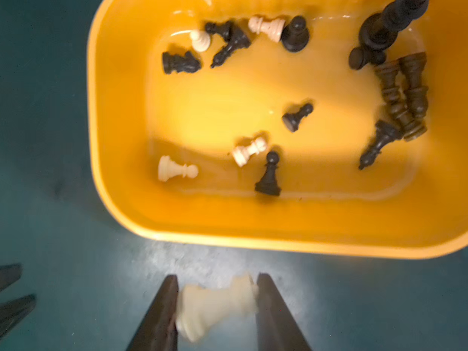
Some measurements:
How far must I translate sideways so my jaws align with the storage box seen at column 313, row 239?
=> Something like 6.1 cm to the right.
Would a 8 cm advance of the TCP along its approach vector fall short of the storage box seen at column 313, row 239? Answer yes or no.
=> No
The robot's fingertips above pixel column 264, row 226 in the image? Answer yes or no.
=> No.
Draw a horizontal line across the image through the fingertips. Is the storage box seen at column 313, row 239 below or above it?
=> In the image, the storage box seen at column 313, row 239 is above the fingertips.
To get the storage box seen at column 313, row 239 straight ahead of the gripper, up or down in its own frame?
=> It's down in the gripper's frame.
